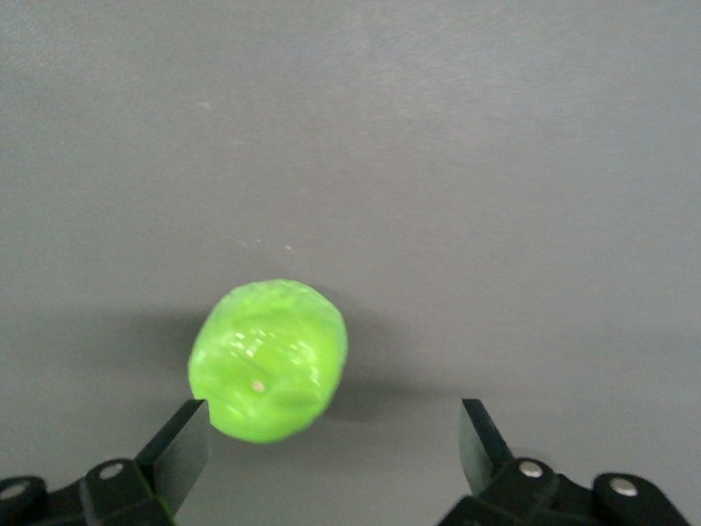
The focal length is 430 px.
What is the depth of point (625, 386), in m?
0.261
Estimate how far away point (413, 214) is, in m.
0.238
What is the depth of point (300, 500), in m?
0.262
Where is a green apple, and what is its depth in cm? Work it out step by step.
Position in the image: (268, 359)
Edge pixels: (202, 328), (334, 394)
Span in pixels = √((334 − 202)² + (394 − 328)²) = 148 px
Physical span ≈ 6.7 cm
Depth = focal length × physical span / span in pixels = 430 × 6.7 / 148 = 19.5 cm
